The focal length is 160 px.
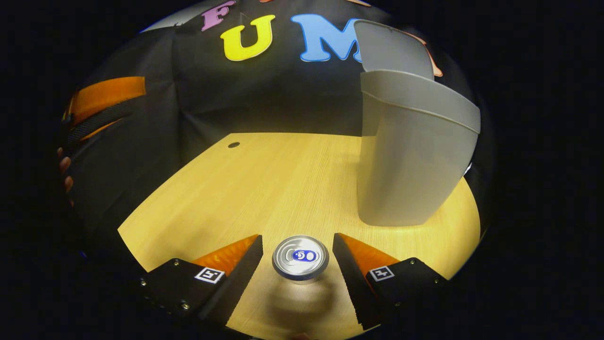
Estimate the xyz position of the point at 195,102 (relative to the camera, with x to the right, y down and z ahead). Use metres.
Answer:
(-0.549, -0.429, 0.570)

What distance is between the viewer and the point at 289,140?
22.62 inches

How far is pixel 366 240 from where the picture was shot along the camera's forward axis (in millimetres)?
231

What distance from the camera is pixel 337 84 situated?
0.45m

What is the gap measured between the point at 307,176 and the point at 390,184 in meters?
0.23

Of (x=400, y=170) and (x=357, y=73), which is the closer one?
(x=400, y=170)

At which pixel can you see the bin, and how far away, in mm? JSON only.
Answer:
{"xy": [406, 160], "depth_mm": 159}

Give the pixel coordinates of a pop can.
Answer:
(300, 257)

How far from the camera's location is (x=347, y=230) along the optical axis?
25.4 centimetres

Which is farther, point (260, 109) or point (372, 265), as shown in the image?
point (260, 109)

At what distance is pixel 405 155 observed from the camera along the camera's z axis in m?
0.15

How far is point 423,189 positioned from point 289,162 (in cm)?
36.3

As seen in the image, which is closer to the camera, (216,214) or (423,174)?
(423,174)

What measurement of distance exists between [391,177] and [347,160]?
25.1 cm

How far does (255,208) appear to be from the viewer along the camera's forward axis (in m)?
0.32

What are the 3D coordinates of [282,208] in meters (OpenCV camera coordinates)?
(-0.035, 0.084, 0.314)

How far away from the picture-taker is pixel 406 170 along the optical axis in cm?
16.8

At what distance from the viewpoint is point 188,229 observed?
264mm

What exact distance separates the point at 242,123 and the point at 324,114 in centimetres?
39.2
